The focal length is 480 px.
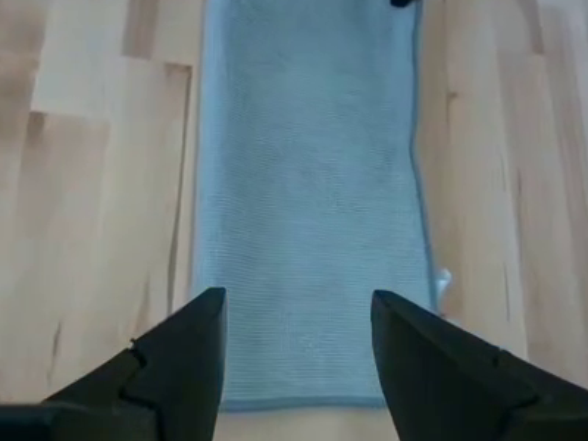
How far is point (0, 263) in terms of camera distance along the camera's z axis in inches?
8.94

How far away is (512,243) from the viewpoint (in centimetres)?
32.6

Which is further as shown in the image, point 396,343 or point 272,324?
point 272,324

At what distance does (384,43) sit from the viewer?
33.3cm

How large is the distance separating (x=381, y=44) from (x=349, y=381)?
0.222 meters

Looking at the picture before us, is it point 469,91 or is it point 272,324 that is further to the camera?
point 469,91

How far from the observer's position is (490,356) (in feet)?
0.244

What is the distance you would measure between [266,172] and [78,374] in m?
0.149

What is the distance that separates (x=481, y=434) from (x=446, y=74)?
0.320 metres

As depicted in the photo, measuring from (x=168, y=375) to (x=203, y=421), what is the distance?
21 millimetres

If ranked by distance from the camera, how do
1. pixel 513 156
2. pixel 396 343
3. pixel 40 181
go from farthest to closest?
1. pixel 513 156
2. pixel 40 181
3. pixel 396 343

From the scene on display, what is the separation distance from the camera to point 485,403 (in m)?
0.064

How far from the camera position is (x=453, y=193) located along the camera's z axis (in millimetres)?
321

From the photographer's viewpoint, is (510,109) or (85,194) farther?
(510,109)

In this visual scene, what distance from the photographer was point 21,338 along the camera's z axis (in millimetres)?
221

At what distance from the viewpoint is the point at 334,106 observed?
308 mm

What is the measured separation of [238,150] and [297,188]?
42mm

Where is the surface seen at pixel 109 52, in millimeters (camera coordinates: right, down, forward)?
(-109, -99, 274)

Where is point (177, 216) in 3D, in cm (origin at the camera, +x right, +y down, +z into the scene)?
(-6.5, -0.2, 26.1)

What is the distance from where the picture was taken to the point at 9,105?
248 mm

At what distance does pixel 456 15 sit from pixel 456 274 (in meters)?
0.195

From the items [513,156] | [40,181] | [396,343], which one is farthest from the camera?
[513,156]

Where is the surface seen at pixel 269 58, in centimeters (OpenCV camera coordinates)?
(-1.6, -10.3, 30.3)
